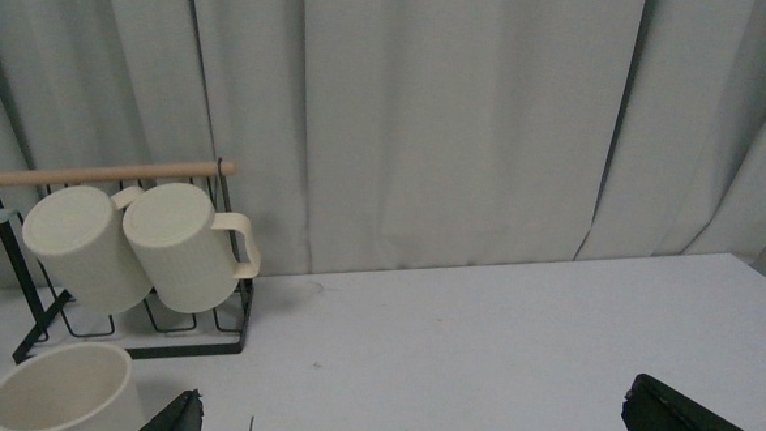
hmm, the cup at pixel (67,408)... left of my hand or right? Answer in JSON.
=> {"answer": "left"}
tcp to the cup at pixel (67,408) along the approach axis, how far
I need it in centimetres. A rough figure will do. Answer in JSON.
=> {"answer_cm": 23}
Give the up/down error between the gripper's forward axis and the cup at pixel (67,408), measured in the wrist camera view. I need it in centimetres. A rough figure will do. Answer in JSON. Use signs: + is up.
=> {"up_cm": -23}
